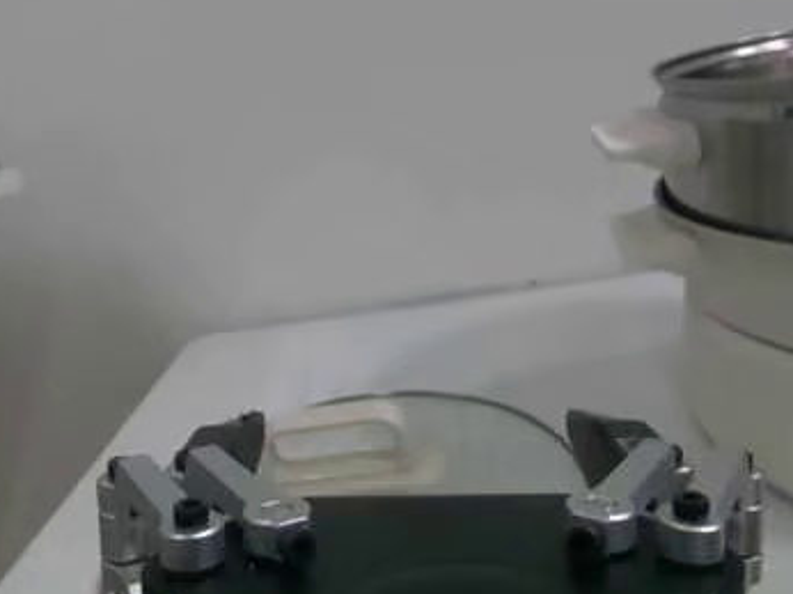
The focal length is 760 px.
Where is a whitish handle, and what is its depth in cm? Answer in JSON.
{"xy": [649, 138], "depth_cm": 38.8}
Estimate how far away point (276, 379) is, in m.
0.651
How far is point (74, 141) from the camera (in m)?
0.753
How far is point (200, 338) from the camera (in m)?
0.784
